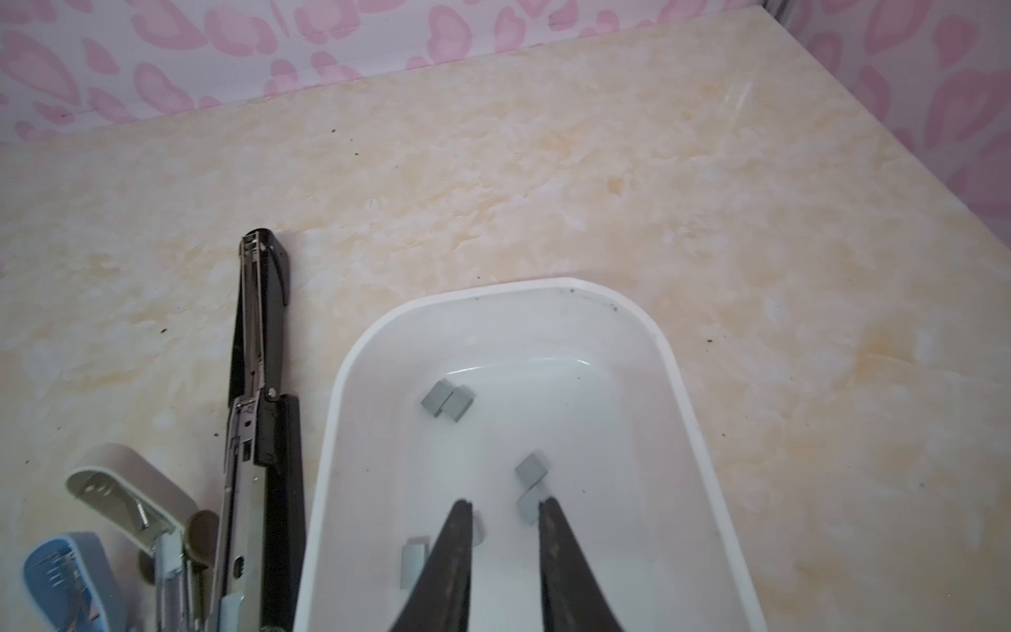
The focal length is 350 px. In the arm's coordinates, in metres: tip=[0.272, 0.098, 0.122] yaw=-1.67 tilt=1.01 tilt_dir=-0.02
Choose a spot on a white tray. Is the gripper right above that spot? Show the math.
White tray: pixel (328, 437)
Going straight down, the gripper lands at: (526, 531)
Offset right in the image ~ -0.086 m
Offset up in the image ~ 0.035 m
Image right, in the arm's axes = (cos(yaw), sin(yaw)) = (cos(-1.67), sin(-1.67)) = (-0.099, -0.995)
Image up, in the arm's axes = (-sin(yaw), cos(yaw)) = (0.995, -0.099)
Move = offset right * image right + offset up * image up = -0.086 * (-0.099, -0.995) + 0.035 * (0.995, -0.099) = (0.043, 0.082) m
Target = tip + move = (0.272, 0.098) + (0.043, 0.082) = (0.315, 0.180) m
Distance to move = sqrt(0.043**2 + 0.082**2) = 0.093 m
Lined up (within 0.02 m)? 0.093 >= 0.02, so no
